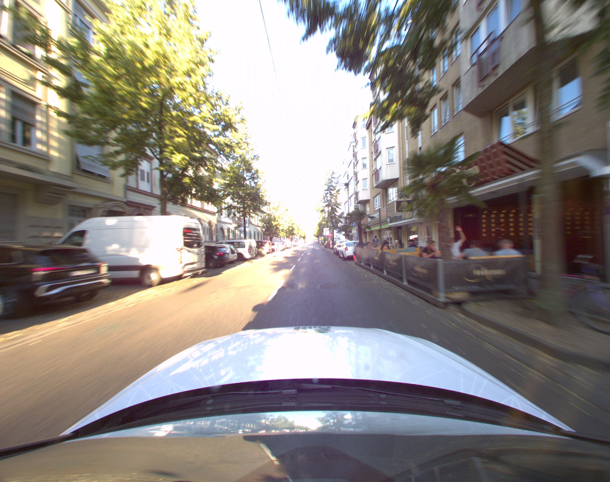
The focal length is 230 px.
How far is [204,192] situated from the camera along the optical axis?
1303 centimetres

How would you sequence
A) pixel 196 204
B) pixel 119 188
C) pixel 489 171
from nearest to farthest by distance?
1. pixel 489 171
2. pixel 119 188
3. pixel 196 204

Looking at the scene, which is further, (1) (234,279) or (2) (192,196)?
(2) (192,196)

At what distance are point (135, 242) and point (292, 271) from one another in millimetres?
6624

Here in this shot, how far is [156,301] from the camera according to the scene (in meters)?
6.32

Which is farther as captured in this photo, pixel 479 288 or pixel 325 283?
pixel 325 283

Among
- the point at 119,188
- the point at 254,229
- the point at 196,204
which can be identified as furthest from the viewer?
the point at 254,229

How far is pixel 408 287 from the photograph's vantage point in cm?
651

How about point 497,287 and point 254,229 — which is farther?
point 254,229

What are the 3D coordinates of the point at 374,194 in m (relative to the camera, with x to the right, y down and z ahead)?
(7.82, -5.36, 27.42)

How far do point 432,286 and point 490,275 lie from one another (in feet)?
3.87

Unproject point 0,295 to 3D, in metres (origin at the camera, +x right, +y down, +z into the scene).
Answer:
(-5.57, 0.99, 4.11)

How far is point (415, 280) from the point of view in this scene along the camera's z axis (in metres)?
6.19

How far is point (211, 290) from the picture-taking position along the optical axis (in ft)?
25.0

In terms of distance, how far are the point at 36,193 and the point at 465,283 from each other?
16.6 metres

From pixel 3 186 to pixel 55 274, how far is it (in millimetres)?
7897

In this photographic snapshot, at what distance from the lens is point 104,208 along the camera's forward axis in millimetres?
13028

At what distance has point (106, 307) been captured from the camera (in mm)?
5866

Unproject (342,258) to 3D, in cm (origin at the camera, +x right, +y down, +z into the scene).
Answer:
(292, 164, 2009)

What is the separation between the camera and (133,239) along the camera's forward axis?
8416 millimetres

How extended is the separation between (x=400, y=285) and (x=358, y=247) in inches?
314

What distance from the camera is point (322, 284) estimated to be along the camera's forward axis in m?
8.02

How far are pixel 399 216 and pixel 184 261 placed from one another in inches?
621
